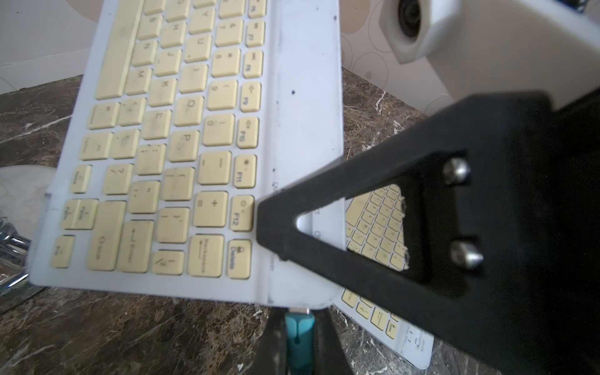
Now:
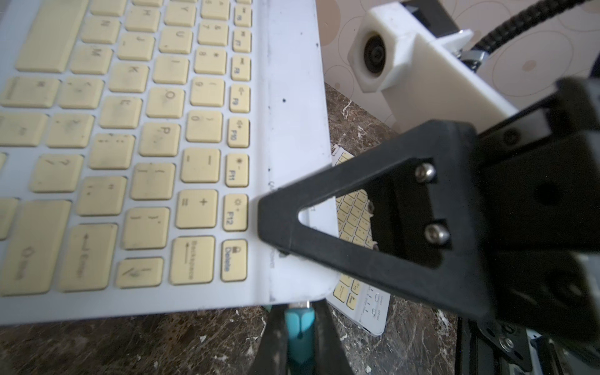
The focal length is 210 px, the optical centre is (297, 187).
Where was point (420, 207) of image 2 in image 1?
moved
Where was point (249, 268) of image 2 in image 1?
moved
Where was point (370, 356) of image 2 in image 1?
out of view
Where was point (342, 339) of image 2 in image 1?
[381, 372]
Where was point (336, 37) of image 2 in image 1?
[366, 23]
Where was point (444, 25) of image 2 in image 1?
moved
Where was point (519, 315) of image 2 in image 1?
moved
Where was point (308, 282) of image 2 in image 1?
moved
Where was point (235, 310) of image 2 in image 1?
hidden
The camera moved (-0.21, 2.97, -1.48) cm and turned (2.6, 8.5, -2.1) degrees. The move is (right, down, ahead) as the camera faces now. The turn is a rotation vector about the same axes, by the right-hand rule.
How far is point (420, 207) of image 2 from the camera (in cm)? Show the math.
Same point in image 1: it moved, so can't triangulate
Depth by eye: about 8.3 cm
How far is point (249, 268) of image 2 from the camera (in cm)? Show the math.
Same point in image 1: it moved, so can't triangulate
Depth by eye: about 8.0 cm
